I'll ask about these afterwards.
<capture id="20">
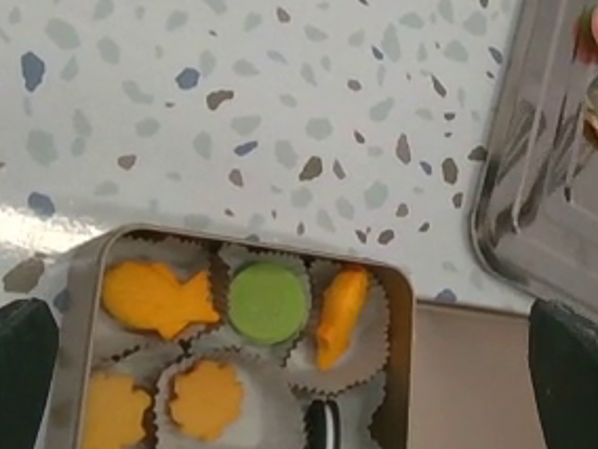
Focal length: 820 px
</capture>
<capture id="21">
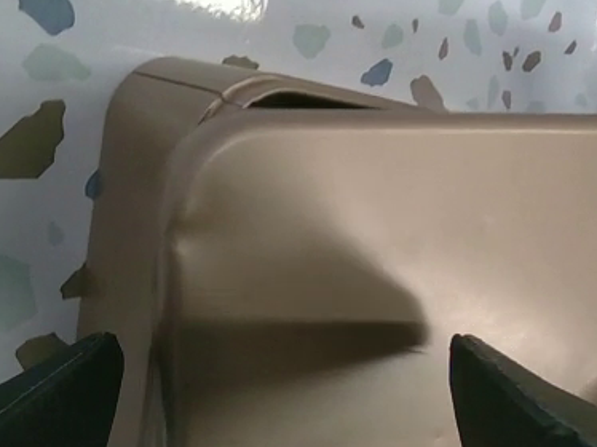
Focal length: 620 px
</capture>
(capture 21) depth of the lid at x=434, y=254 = 5.7 inches
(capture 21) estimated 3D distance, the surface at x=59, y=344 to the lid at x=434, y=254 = 4.6 inches
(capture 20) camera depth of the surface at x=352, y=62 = 21.4 inches
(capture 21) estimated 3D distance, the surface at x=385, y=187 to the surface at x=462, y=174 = 0.8 inches
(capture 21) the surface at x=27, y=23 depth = 6.4 inches
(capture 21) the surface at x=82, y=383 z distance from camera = 4.8 inches
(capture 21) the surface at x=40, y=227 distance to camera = 7.0 inches
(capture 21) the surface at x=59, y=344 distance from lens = 7.5 inches
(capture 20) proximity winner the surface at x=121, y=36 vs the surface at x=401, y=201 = The surface at x=121, y=36
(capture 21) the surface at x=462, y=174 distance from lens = 5.7 inches
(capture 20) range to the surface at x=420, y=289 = 21.4 inches
